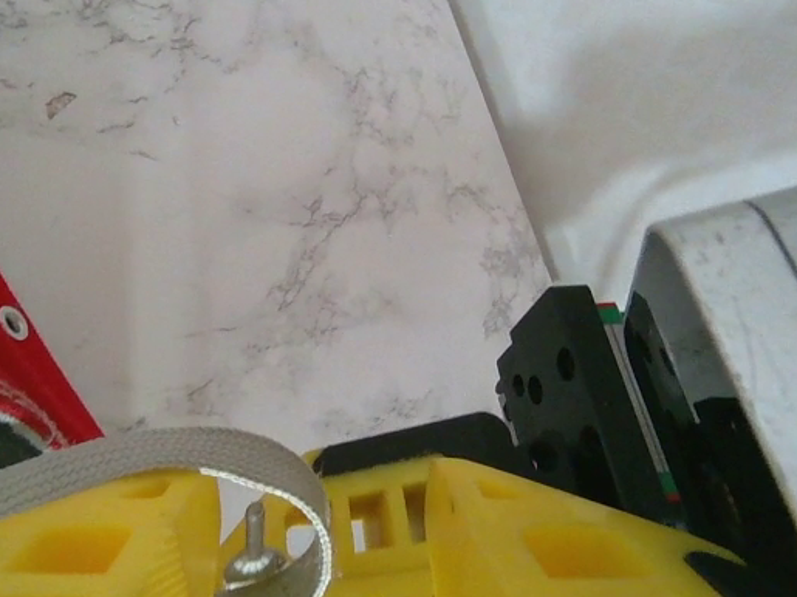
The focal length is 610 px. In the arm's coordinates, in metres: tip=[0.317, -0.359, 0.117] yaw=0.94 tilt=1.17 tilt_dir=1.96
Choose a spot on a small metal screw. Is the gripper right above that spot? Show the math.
Small metal screw: pixel (245, 559)
Spot straight below the gripper: (322, 489)
Error right in the image ≈ 0.009 m, ignoring height (the point only appears left of the landing spot because of the viewpoint)
Error up in the image ≈ -0.011 m
Image right, in the arm's axes = (cos(yaw), sin(yaw)) = (cos(0.94), sin(0.94)) = (0.590, 0.808)
Image up, in the arm's axes = (-sin(yaw), cos(yaw)) = (-0.808, 0.590)
Move = error right * image right + error up * image up = 0.009 * (0.590, 0.808) + (-0.011) * (-0.808, 0.590) = (0.014, 0.001) m
Goal = tip + move = (0.317, -0.359) + (0.014, 0.001) = (0.331, -0.358) m
Distance to move = sqrt(0.014^2 + 0.001^2) = 0.014 m
Lined up (within 0.02 m)? 0.014 < 0.02, so yes
